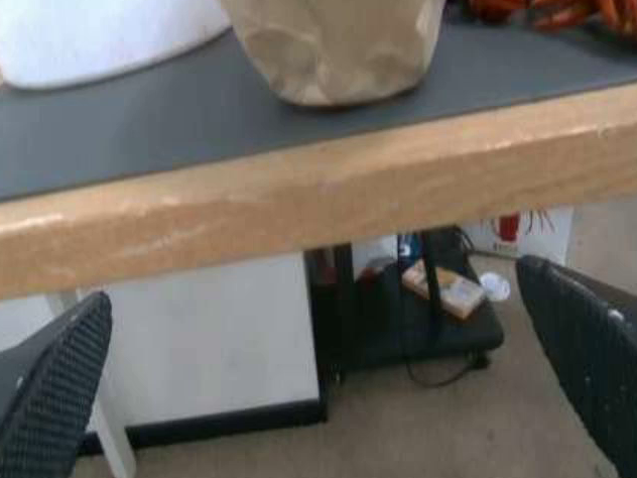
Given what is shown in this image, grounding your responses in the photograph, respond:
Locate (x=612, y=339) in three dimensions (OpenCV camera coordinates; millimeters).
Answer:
(51, 13, 91)

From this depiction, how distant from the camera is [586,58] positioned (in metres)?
0.210

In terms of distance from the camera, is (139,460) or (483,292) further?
(483,292)

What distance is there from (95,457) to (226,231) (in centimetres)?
112.0

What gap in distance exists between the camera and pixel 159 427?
109.3 centimetres

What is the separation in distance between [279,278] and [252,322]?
3.82 inches

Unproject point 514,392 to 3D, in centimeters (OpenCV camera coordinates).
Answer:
(42.2, 25.2, 111.5)

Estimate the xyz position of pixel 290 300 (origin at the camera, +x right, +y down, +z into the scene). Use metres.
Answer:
(-0.061, 0.096, 1.022)

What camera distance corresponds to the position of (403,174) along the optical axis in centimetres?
17.1

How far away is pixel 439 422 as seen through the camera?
1.071 metres

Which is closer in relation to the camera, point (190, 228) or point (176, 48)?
point (190, 228)

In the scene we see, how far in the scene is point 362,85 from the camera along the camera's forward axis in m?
0.195

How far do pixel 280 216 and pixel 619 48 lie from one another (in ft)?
0.485

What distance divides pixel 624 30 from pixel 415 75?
0.275 ft

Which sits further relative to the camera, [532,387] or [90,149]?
[532,387]

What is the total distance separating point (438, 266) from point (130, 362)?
2.625 feet

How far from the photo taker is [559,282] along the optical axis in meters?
0.108

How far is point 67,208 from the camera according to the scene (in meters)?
0.178

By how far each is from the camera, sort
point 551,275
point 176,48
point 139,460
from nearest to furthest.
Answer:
point 551,275 < point 176,48 < point 139,460

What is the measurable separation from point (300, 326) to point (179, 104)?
819mm

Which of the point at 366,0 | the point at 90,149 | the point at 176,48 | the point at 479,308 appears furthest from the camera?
the point at 479,308

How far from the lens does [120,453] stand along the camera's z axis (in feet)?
3.379

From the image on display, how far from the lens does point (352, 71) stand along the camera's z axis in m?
0.190
